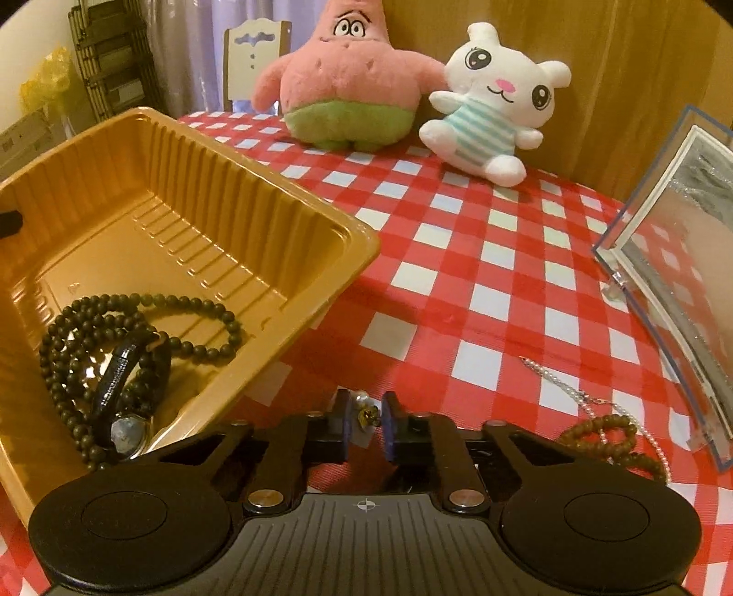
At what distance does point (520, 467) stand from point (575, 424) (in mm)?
130

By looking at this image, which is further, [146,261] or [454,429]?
[146,261]

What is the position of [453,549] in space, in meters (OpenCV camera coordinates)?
(0.014, 0.036, 0.044)

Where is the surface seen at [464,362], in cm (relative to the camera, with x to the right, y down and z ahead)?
(5.5, 2.5, 18.7)

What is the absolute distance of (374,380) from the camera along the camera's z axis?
0.586ft

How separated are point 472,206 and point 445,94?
0.12 metres

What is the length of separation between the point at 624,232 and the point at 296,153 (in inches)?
13.66

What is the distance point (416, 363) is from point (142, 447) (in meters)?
0.15

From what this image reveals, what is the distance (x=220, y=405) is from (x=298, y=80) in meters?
0.34

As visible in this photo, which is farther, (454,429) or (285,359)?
(285,359)

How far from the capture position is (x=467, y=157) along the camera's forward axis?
30.5 cm

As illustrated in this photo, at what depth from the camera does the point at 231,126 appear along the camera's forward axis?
435 mm

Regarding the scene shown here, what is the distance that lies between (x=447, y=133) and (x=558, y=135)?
16.9 centimetres

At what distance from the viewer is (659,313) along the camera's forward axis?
18.5 cm

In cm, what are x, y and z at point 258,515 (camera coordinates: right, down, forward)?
(-1.9, 3.6, 5.2)

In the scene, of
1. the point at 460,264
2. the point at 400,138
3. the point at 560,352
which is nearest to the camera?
the point at 560,352

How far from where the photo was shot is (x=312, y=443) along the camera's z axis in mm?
84

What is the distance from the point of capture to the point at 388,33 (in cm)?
31.5

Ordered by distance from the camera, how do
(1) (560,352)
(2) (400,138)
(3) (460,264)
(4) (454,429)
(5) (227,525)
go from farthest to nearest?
(2) (400,138) → (3) (460,264) → (1) (560,352) → (4) (454,429) → (5) (227,525)

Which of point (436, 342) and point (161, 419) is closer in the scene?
point (161, 419)

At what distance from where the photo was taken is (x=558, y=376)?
180 mm

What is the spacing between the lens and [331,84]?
0.28m

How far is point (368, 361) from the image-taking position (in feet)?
0.61
